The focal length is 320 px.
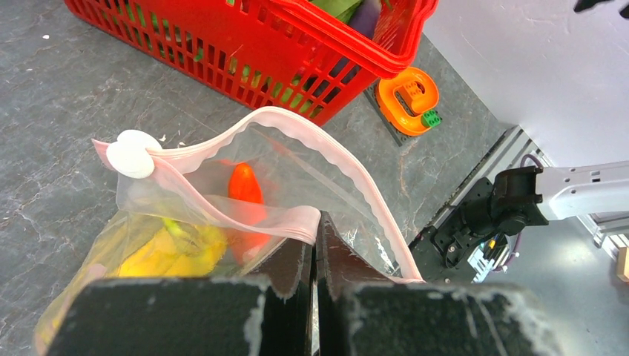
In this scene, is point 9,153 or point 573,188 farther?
point 573,188

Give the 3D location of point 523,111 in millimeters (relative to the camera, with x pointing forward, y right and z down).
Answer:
(711, 455, -151)

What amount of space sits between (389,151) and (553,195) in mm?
249

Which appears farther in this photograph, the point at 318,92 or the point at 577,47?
the point at 577,47

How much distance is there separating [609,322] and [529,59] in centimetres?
54.3

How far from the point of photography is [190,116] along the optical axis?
45.9 cm

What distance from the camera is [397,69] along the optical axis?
0.302 m

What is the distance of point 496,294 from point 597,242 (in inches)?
35.31

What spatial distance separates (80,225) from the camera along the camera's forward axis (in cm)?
36.7

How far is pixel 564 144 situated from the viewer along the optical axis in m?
0.692

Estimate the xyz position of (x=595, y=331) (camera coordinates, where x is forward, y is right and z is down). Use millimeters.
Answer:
(601, 521, 289)

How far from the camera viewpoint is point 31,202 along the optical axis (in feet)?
1.173

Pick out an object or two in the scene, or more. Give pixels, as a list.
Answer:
- narrow pale pink zipper strip (260, 115)
- orange toy carrot (245, 188)

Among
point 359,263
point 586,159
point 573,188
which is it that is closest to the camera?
point 359,263

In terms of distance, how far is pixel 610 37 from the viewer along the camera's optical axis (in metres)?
0.546

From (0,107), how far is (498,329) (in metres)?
0.536

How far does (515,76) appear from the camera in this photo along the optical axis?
0.682 m

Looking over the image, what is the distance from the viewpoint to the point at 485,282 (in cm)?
54.8
